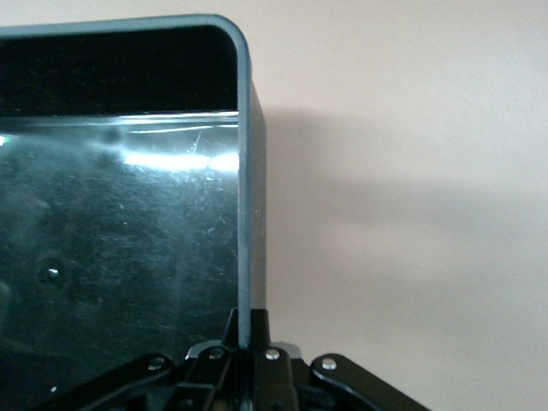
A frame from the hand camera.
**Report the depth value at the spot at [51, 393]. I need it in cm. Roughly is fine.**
24 centimetres

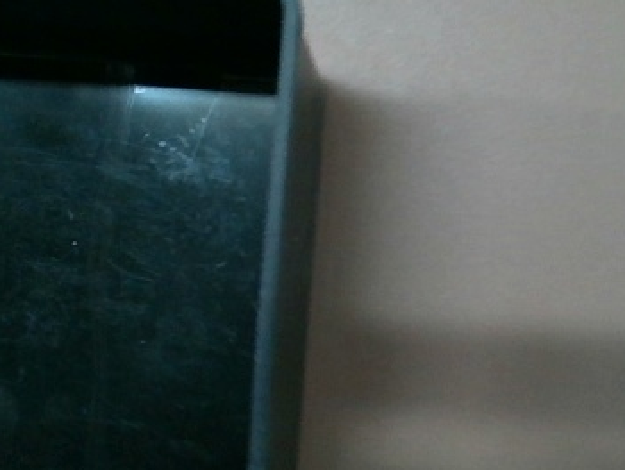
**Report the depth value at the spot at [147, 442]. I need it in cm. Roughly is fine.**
29 centimetres

